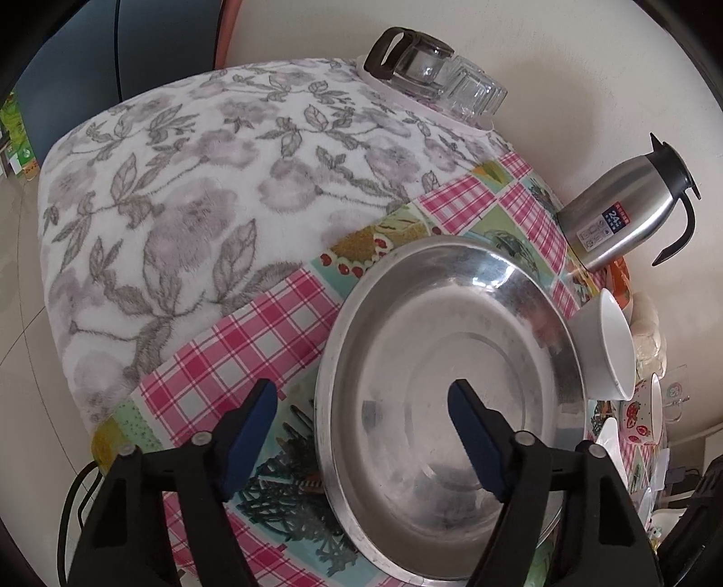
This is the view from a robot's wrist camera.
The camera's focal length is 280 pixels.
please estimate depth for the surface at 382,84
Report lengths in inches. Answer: 12.1 in
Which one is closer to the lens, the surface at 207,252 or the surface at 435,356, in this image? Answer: the surface at 207,252
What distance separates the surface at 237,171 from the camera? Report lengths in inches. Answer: 7.1 in
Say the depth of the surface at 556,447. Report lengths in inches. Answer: 6.8 in
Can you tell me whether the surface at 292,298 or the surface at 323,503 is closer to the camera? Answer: the surface at 323,503
